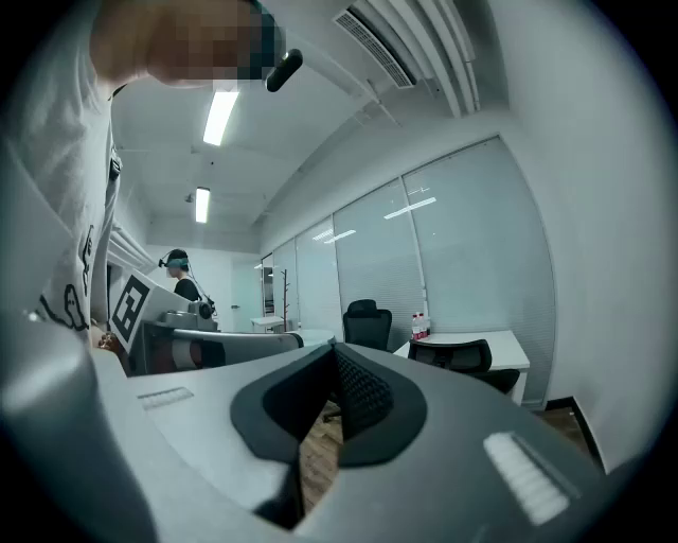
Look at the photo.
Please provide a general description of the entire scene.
The photo shows an office-like room with white walls, frosted glass panels, dark chairs and white tables, seen through a wide fisheye lens with gripper jaws in the foreground. A person in a white shirt stands close to the camera on the left with the face pixelated, and another person wearing headgear is visible farther back. Bright rectangular lights and a vent are on the ceiling.
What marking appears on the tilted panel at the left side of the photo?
A black-and-white square fiducial-style marker
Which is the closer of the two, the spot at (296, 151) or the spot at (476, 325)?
spot at (476, 325)
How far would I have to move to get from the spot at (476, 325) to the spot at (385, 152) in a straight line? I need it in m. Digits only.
2.08
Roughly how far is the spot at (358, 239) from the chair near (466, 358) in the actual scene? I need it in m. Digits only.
1.70
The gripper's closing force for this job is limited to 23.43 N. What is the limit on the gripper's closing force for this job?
The gripper's closing force is limited to 23.43 N.
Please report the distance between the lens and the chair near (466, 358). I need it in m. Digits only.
0.44
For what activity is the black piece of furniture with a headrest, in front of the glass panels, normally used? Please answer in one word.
Sitting
